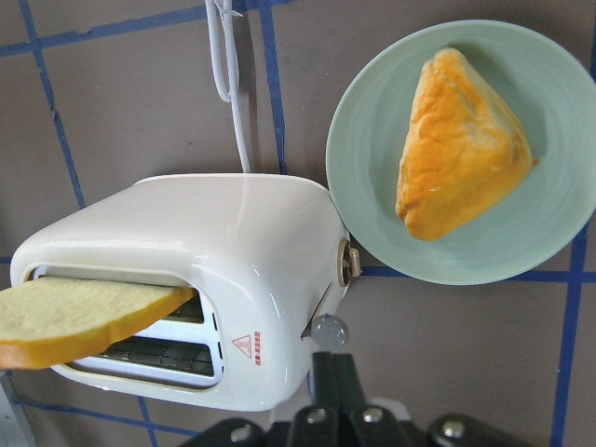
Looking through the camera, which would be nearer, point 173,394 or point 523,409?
point 173,394

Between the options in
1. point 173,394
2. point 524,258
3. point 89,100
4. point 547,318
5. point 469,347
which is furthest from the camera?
point 89,100

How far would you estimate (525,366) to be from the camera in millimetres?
388

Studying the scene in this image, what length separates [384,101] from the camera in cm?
33.6

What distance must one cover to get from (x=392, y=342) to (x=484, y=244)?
13.6cm

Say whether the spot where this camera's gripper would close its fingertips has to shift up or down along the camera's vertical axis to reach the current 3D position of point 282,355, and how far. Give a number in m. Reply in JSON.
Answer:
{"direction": "down", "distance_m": 0.021}

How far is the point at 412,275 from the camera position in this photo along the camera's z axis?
35.9 centimetres

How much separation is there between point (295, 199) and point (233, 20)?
16.0 centimetres

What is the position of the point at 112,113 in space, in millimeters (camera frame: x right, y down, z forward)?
(-189, -106, 424)

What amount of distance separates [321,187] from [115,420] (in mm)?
488

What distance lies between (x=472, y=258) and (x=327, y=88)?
0.184 m

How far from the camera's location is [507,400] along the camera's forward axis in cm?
40.7

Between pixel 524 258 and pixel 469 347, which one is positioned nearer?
pixel 524 258

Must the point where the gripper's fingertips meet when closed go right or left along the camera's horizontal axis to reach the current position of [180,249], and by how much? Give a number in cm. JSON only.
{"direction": "left", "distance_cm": 8.5}

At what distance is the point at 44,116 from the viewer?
453 mm

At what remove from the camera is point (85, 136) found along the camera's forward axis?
445 mm

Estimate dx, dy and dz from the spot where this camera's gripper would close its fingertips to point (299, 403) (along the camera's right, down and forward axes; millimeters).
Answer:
(-14, 89, 191)

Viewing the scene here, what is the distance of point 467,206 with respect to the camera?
319 millimetres

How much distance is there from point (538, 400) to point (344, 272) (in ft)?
0.740

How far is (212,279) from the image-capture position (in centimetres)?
25.2

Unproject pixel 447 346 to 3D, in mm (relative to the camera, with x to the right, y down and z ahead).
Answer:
(135, 119, 405)

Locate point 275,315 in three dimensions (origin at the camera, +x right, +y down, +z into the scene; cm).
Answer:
(-1.7, 5.5, 25.1)

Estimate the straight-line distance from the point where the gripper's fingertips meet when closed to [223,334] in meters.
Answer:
0.123

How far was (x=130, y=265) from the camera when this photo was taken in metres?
0.269

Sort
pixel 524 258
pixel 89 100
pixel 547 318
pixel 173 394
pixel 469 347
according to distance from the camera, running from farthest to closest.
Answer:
pixel 89 100 > pixel 469 347 > pixel 547 318 > pixel 524 258 > pixel 173 394

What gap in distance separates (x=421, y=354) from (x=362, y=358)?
0.059 meters

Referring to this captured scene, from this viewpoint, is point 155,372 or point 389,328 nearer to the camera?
point 155,372
